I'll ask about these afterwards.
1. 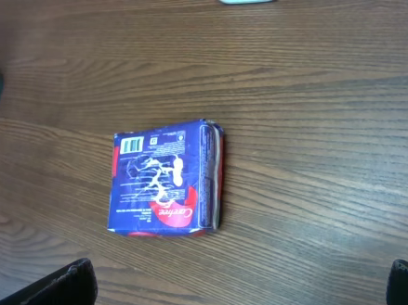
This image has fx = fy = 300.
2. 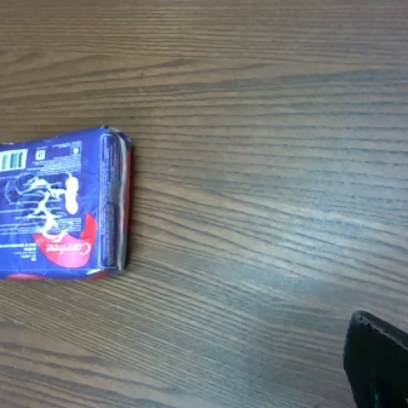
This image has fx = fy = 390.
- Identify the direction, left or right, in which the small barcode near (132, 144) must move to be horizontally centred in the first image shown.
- Right
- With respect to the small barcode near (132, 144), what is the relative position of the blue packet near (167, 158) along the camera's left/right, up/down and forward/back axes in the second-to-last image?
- Right by 1.8 inches, down by 0.7 inches, back by 0.9 inches
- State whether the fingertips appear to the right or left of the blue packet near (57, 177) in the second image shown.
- Right
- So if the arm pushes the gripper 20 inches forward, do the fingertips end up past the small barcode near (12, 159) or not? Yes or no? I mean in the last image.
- Yes
